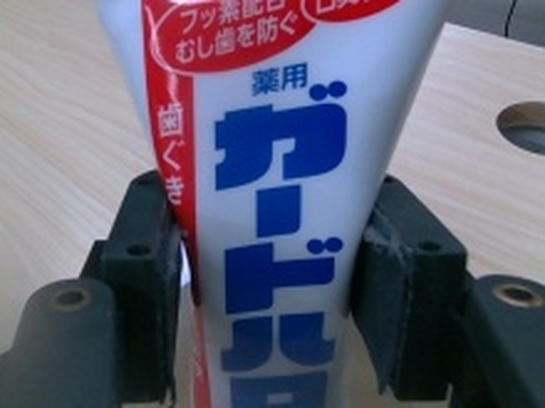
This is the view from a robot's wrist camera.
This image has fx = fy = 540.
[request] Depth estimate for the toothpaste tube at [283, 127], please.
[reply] 7.6 centimetres
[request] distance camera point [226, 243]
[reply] 8.5 centimetres
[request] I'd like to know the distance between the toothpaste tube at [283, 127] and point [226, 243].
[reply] 2.1 centimetres
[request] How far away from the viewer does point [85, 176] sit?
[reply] 31.3 centimetres
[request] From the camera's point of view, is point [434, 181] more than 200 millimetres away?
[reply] Yes
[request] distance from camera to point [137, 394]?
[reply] 8.0 centimetres
